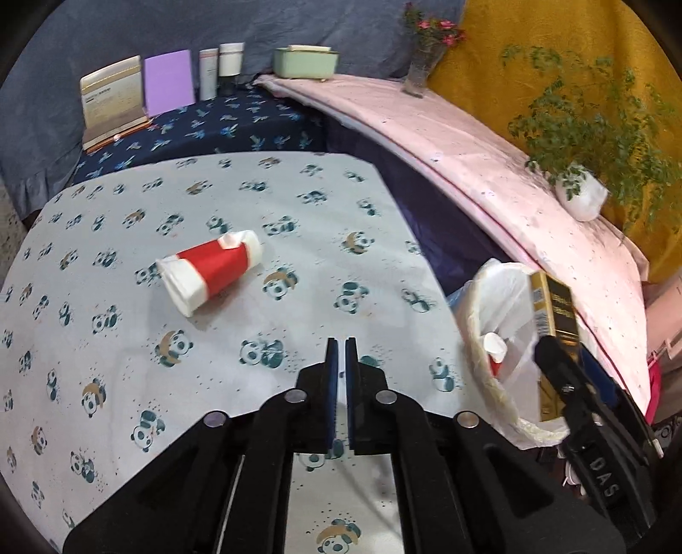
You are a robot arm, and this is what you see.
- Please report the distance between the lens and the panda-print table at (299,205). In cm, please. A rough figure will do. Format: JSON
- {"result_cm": 32}
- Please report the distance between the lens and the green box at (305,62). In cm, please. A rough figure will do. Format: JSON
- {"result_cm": 62}
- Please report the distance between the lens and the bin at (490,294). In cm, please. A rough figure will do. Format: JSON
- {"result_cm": 35}
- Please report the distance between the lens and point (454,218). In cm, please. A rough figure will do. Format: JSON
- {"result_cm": 54}
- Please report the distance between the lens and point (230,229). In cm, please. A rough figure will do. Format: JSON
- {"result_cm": 27}
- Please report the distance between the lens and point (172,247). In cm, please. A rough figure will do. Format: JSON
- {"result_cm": 24}
